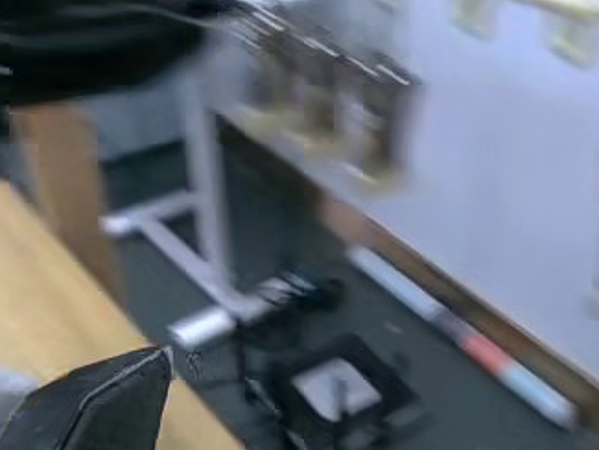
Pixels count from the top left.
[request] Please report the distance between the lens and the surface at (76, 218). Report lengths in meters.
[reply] 0.610 m.
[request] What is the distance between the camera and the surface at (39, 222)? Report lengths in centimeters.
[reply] 61.1 cm.
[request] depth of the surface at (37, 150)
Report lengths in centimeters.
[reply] 57.3 cm.
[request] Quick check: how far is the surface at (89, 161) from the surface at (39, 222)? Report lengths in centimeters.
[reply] 6.7 cm.
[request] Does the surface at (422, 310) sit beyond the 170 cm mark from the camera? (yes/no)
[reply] No.
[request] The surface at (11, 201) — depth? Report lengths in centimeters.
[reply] 64.5 cm.
